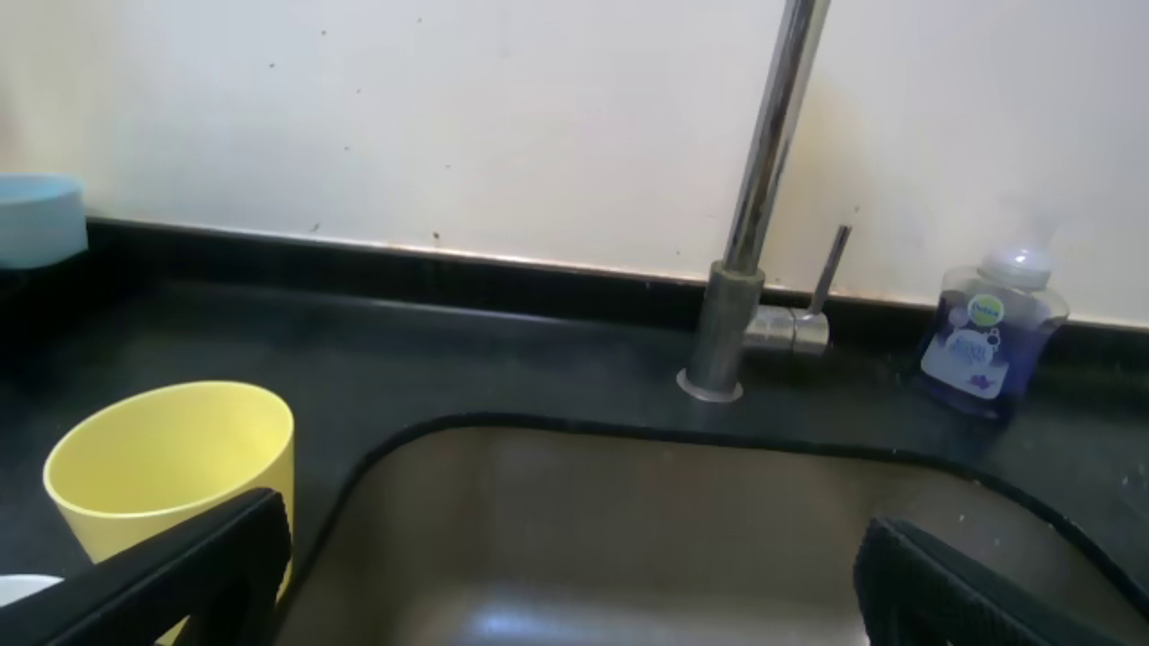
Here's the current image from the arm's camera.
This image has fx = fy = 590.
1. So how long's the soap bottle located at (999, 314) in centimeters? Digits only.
13.7
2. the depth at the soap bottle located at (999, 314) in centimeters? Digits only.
45.0
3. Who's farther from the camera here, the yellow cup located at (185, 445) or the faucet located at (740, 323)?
faucet
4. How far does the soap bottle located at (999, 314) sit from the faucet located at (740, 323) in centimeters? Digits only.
21.9
